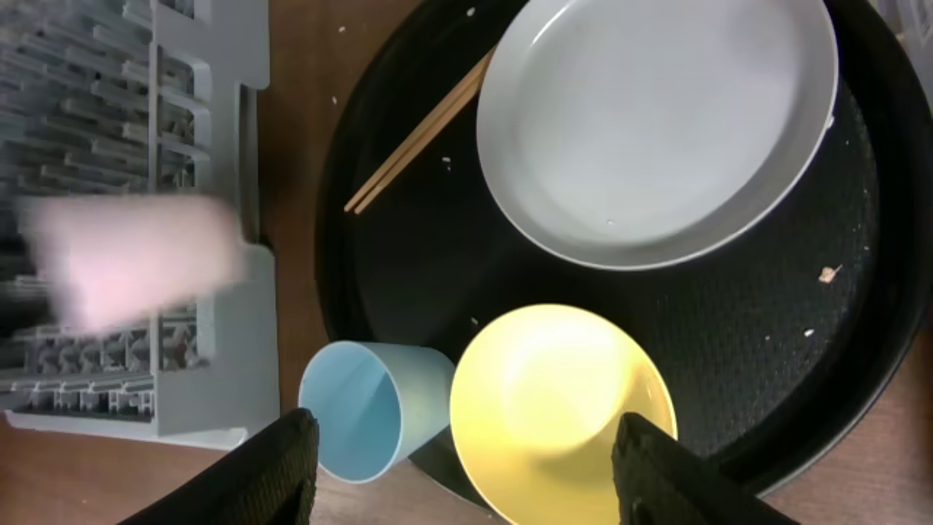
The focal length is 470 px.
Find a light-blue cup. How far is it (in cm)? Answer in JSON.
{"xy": [357, 416], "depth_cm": 29.7}
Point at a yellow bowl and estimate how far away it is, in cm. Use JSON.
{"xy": [561, 409], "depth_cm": 28.3}
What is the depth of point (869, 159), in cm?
22.2
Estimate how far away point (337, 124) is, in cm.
37.5
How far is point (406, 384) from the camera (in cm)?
25.5
